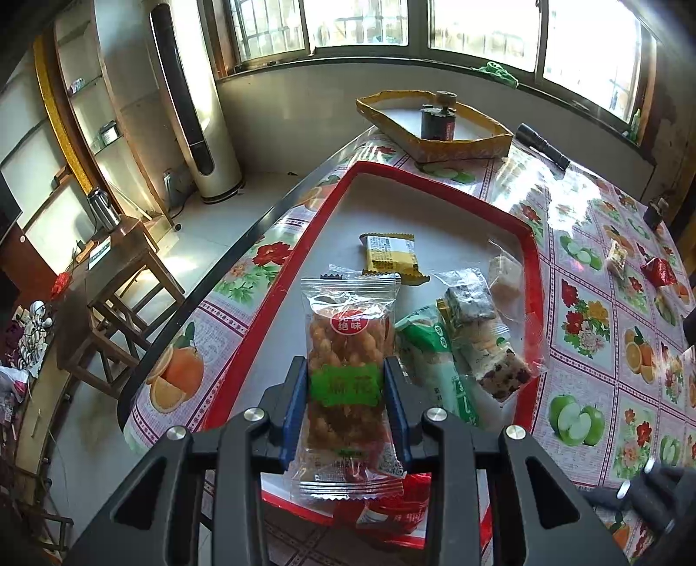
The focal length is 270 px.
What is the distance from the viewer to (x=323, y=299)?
0.429ft

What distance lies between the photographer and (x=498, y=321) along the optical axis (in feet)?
0.617

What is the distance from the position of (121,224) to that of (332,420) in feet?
5.903

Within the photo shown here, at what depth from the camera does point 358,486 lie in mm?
92

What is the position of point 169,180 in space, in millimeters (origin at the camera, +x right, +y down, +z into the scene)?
(-1289, -831, 1527)

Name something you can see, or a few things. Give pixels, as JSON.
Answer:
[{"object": "red tray", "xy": [440, 183]}]

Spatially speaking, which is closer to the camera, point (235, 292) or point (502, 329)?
point (502, 329)

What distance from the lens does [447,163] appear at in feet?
1.083

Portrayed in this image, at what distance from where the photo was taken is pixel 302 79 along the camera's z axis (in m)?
1.135

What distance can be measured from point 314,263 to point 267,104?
5.576 ft

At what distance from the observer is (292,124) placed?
142.0cm

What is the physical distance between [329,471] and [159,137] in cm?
208.0

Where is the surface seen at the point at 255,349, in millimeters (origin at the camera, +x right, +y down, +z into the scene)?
(-62, 38, 176)

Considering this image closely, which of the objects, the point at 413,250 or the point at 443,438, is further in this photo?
the point at 413,250

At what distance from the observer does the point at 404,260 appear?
0.653 ft

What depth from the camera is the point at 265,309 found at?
0.180 m

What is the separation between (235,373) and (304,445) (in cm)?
8.1

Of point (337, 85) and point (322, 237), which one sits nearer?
point (322, 237)
